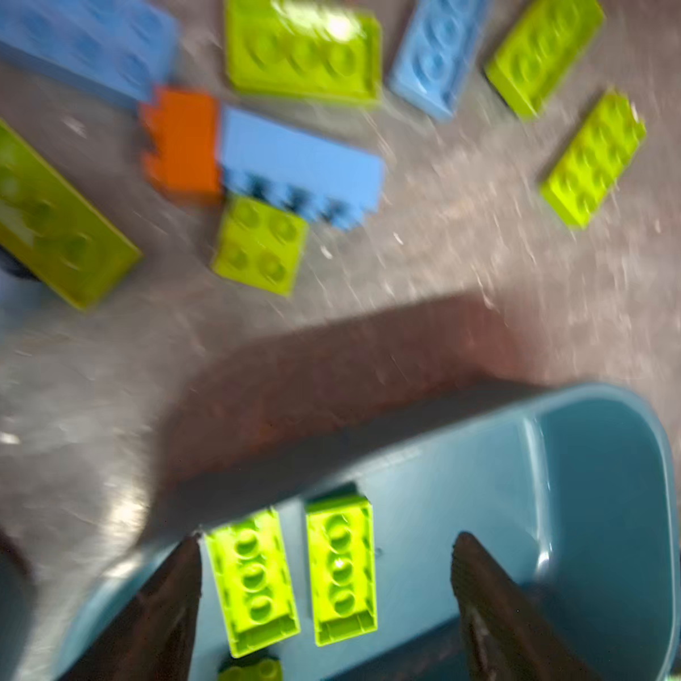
Query: Not the length, the width: how wide is the thing at (x=261, y=244) (mm)?
Result: about 34mm
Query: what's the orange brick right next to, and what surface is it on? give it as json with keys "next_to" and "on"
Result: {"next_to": "blue brick", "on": "grey-brown surface"}
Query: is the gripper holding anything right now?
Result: no, nothing between its fingers
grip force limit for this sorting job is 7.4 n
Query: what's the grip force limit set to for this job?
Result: 7.4 n
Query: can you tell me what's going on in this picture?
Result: a gripper with two dark fingers is over a blue-grey bin with a few lime green toy bricks in it, while more green, blue and orange bricks lie scattered on the surface outside.
